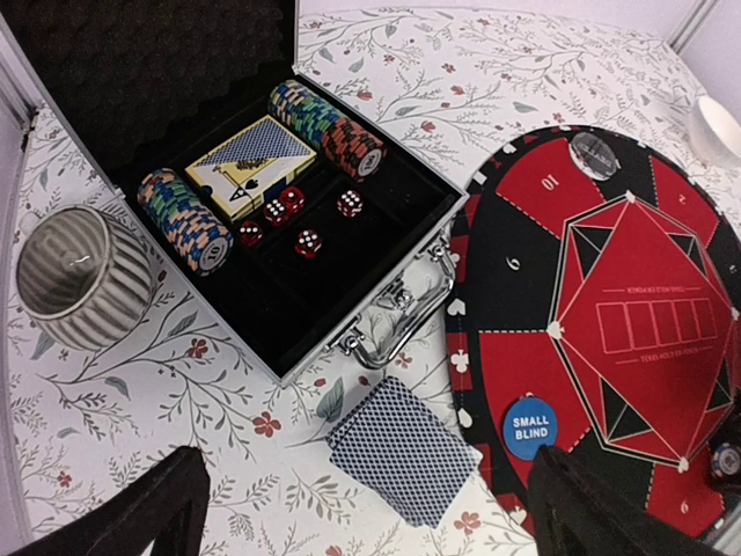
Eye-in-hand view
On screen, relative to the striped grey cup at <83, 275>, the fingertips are lower.
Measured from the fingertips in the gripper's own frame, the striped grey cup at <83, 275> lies 239 mm left, 32 mm down and 183 mm forward.
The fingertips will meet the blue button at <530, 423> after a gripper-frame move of 123 mm right, 130 mm down and 131 mm forward.
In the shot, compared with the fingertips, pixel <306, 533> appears lower.
